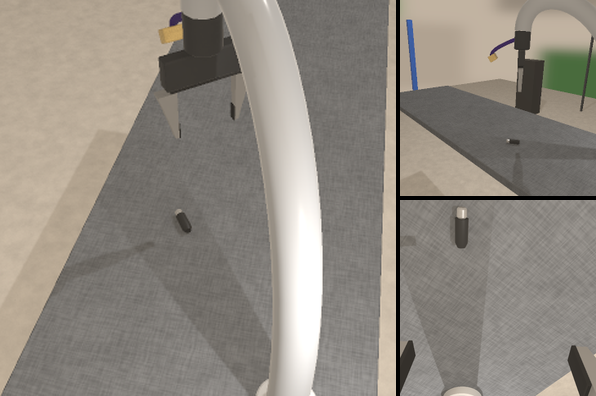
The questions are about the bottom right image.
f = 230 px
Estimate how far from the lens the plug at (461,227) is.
302 millimetres

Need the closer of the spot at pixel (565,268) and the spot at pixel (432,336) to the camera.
the spot at pixel (565,268)

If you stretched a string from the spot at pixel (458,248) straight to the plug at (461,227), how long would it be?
40 millimetres

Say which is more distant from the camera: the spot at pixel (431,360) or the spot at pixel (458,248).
the spot at pixel (431,360)

